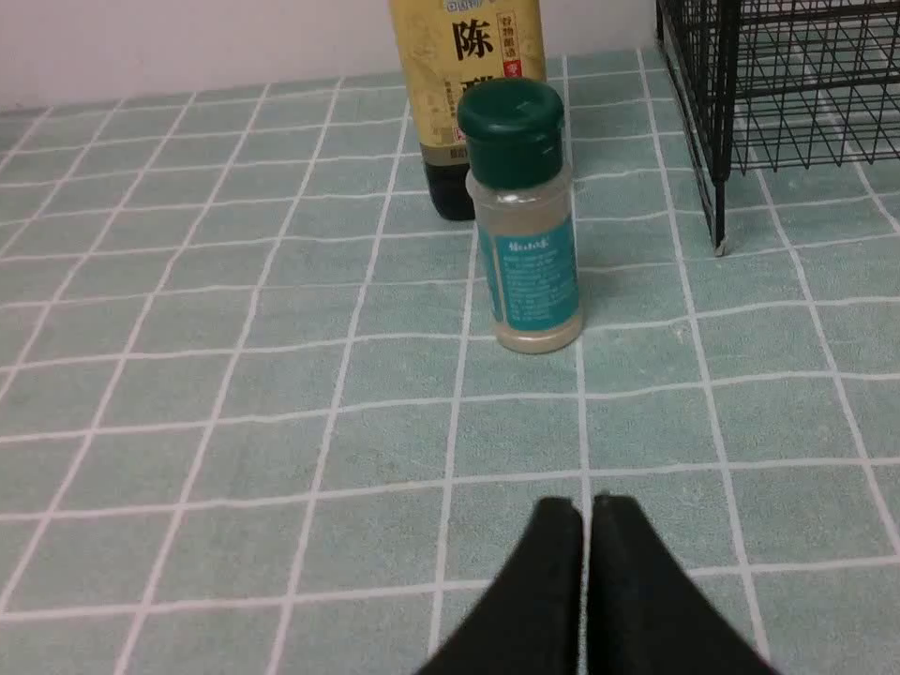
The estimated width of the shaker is 0.035 m.
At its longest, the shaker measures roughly 0.108 m.
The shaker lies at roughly 0.299 m from the camera.
